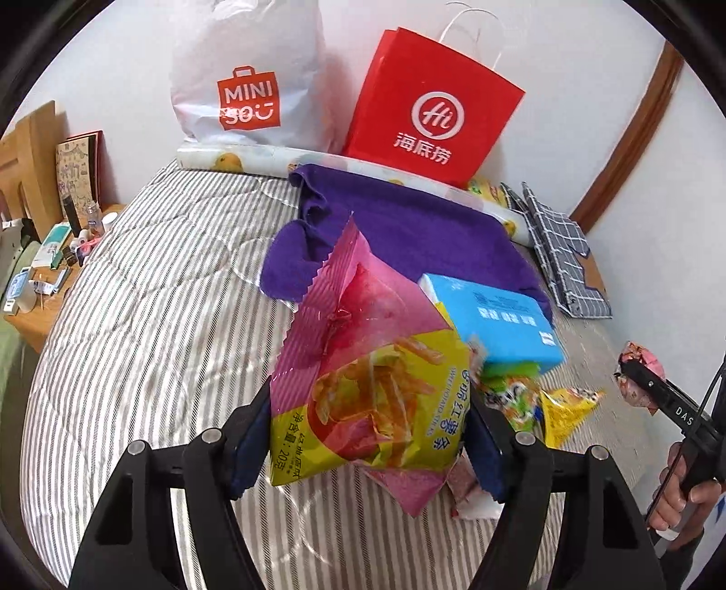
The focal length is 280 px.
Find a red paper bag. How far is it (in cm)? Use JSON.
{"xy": [432, 111], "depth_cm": 34.7}
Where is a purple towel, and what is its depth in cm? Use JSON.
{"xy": [419, 232], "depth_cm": 38.1}
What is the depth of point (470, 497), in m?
0.163
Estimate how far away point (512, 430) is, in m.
0.074
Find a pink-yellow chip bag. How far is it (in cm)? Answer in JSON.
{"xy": [369, 385], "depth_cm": 8.5}
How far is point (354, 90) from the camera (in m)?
0.387
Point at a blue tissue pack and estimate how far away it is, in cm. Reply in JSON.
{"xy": [507, 322], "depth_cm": 22.7}
